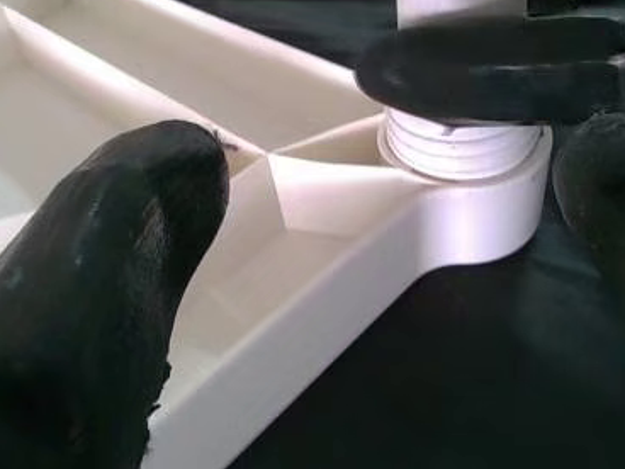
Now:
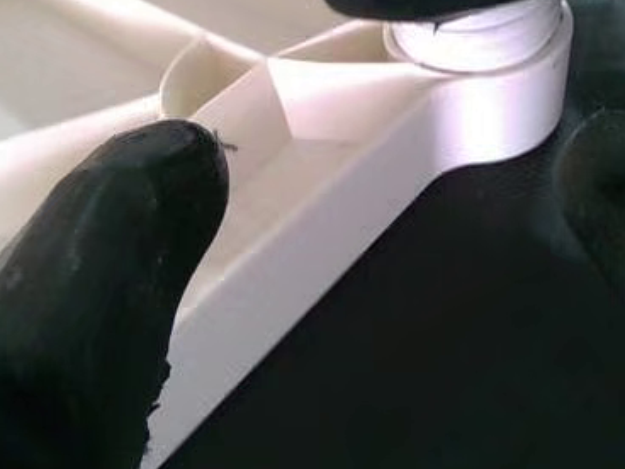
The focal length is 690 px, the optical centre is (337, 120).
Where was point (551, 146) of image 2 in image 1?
[527, 254]
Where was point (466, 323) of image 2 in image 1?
[442, 421]
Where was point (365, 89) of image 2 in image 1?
[359, 188]
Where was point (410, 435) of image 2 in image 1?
out of view
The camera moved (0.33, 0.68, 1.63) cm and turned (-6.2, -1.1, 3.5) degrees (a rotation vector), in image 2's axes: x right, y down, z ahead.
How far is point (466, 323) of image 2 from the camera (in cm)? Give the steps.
In image 1: (442, 421)
Lens distortion: small
With the camera's turn undone = (442, 421) rotated by (6.2, 1.1, -3.5) degrees = (467, 330)
Disparity in y = 330 - 323 = 7 px, too small to triangulate
Estimated depth ≈ 18.0 cm
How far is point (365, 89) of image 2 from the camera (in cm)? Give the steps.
In image 1: (359, 188)
Lens distortion: small
With the camera's turn undone = (359, 188) rotated by (6.2, 1.1, -3.5) degrees = (374, 111)
Disparity in y = 111 - 89 = 22 px
Pixels from centre = 111 - 120 = -9 px
Depth = (focal length × move down - pixels from centre × move ahead) / disparity = (690 × 0.68 - (-9) × 1.63) / 22 = (469.2 - (-14.67)) / 22 = 483.87 / 22 = 22.0 cm
